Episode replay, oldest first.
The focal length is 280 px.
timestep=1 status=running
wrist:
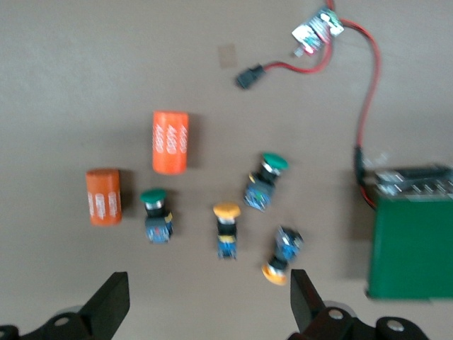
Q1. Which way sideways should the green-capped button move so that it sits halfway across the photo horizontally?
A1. right

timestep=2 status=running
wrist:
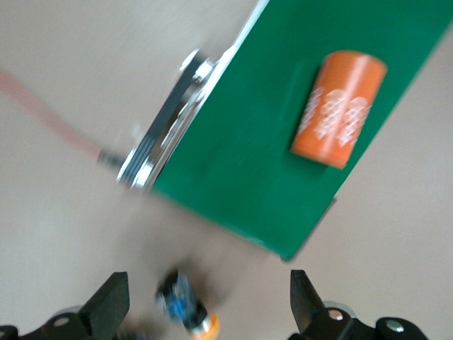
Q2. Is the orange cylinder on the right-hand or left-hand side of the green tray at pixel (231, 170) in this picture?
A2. right

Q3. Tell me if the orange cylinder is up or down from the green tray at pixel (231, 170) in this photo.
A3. up

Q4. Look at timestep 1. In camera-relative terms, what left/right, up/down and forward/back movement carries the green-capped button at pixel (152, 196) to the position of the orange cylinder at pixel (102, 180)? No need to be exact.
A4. left by 6 cm; up by 2 cm; back by 2 cm

